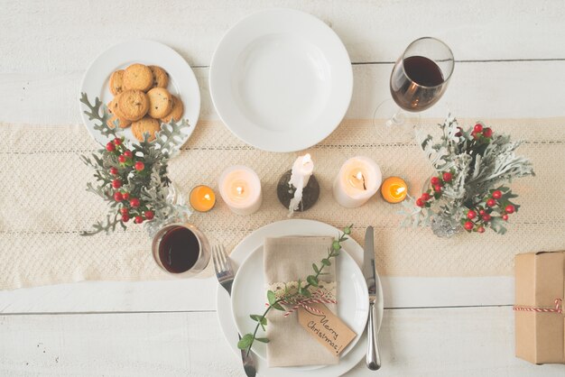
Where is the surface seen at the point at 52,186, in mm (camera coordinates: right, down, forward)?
(-516, -5, 903)

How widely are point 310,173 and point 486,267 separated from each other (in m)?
0.48

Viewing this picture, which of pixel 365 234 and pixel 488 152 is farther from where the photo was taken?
pixel 365 234

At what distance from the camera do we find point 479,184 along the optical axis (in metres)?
0.73

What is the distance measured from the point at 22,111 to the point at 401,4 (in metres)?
0.92

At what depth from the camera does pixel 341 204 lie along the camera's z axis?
88 centimetres

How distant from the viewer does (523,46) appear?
0.94 meters

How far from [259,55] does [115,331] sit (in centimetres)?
70

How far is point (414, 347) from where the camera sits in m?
0.88

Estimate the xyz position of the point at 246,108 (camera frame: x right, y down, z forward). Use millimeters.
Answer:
(-80, -179, 902)

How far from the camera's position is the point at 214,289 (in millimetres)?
890

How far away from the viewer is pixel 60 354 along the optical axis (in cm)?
89

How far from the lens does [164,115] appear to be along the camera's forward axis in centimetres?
85

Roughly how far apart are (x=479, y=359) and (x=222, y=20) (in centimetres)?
97

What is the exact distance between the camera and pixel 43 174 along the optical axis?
35.6 inches

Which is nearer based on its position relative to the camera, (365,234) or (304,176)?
(304,176)

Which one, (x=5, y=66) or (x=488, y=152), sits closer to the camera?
(x=488, y=152)

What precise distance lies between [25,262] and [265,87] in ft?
2.17

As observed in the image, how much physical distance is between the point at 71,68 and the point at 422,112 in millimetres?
820

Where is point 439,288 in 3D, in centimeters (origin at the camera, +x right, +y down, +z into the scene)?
(35, 22, 89)

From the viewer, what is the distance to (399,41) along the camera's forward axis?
0.94m
